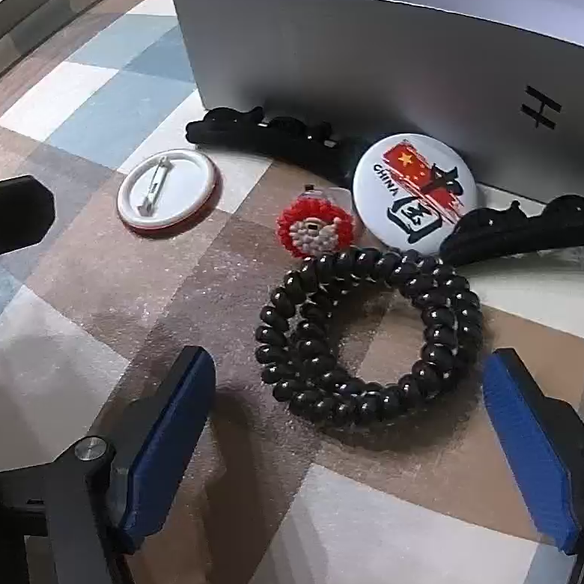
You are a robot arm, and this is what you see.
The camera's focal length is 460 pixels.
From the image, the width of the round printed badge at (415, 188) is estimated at 38 mm.
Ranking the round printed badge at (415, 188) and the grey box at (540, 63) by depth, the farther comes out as the round printed badge.
